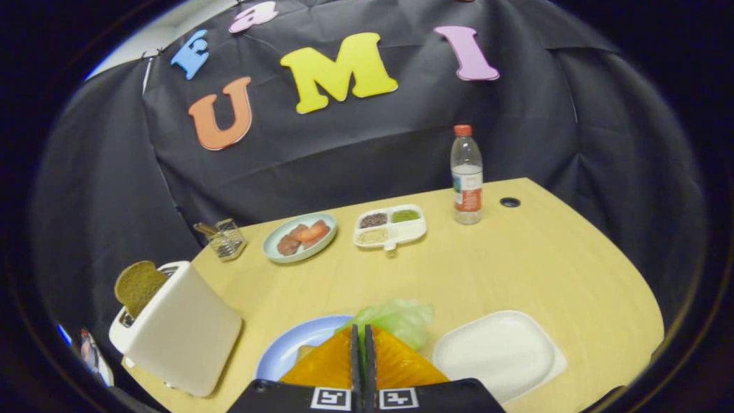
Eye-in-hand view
<question>When you look at this picture and think about how far things are from the camera, which would you say is nearer, the blue plate @ (298, 342) or the white tray @ (502, 353)?</question>
<answer>white tray</answer>
<question>Of point (499, 248) and point (228, 215), which one is farther from the camera?</question>
<answer>point (228, 215)</answer>
<question>Now find how far the white tray @ (502, 353) is from the blue plate @ (298, 342). Use meters. No need to be exact. Leave out the unit.</question>
<answer>0.26</answer>
